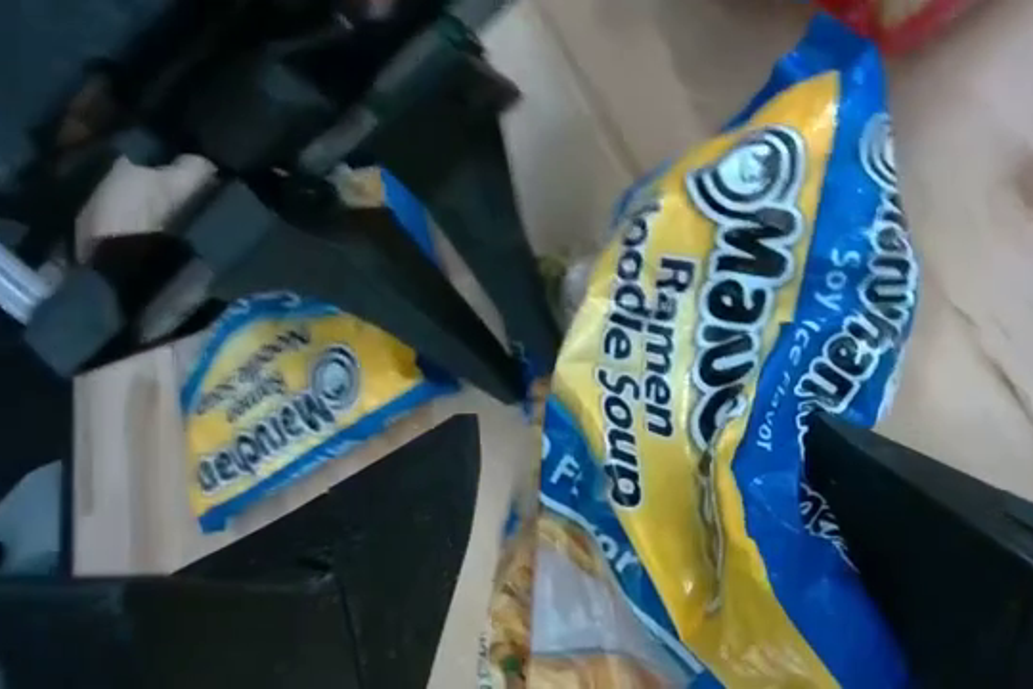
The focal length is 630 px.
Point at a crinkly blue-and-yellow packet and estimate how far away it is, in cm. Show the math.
Pixel: (745, 318)
Opposite edges: (563, 349), (900, 357)
Apparent span = sqrt((900 - 563)**2 + (357 - 349)**2) = 337 px
True span ~ 6.4 cm
Distance = focal length * true span / apparent span = 630 * 6.4 / 337 = 12.0 cm
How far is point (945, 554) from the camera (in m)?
0.071
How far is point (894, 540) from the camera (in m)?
0.081
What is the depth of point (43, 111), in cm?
10.6
